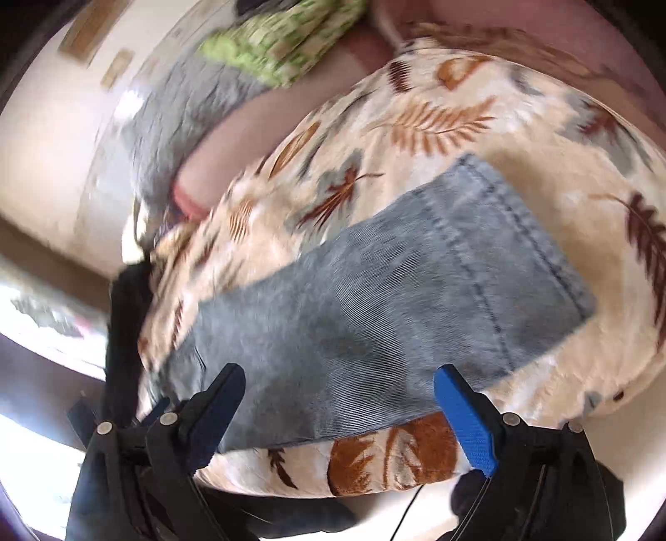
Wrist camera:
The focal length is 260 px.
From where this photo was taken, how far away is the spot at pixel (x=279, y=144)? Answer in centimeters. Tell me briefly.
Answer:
I'd estimate 60 cm.
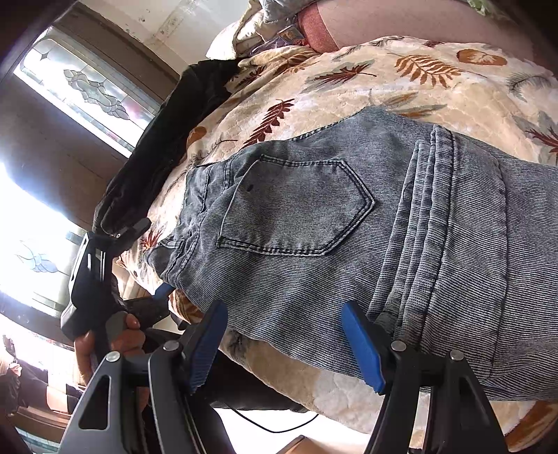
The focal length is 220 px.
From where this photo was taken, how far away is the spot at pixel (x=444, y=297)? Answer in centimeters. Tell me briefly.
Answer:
I'd estimate 9 cm.
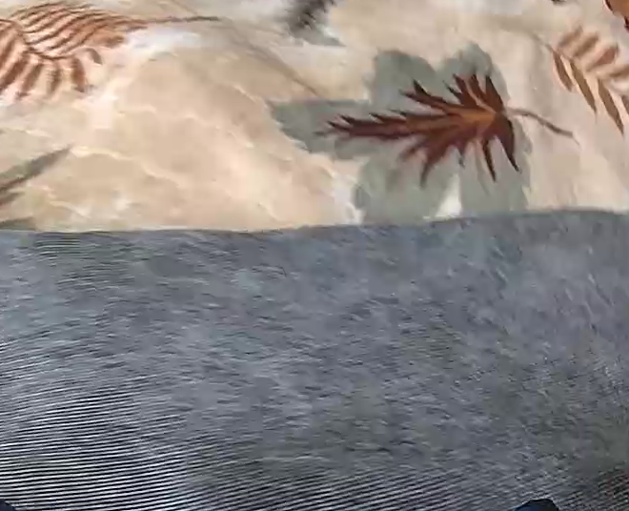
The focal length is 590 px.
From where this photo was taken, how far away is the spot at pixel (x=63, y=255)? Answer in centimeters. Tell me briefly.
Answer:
I'd estimate 18 cm.
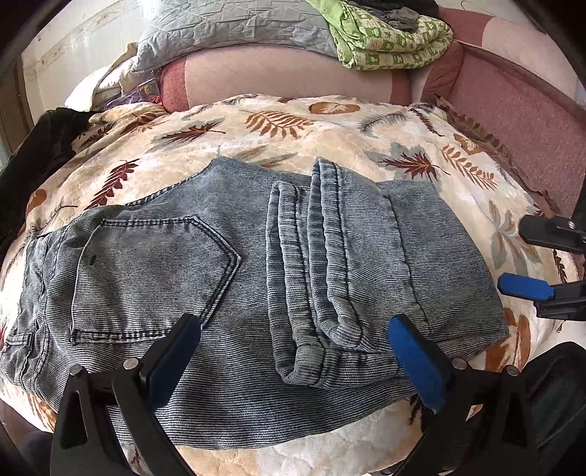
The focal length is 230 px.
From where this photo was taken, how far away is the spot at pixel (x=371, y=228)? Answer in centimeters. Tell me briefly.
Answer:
I'd estimate 17 cm.
